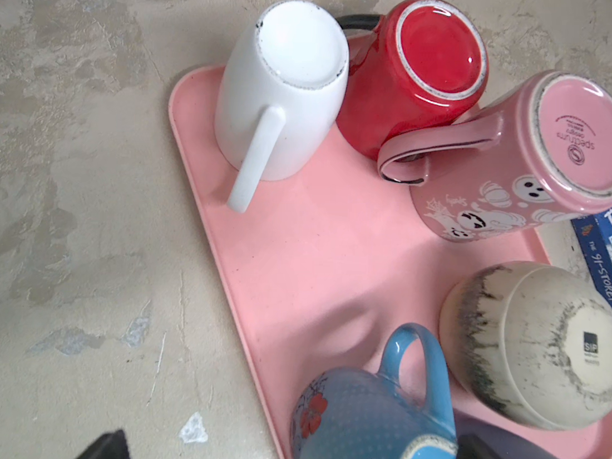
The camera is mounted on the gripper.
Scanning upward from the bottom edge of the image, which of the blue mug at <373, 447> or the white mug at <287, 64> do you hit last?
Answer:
The white mug.
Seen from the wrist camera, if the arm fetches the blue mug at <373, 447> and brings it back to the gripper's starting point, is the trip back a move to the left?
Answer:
Yes.
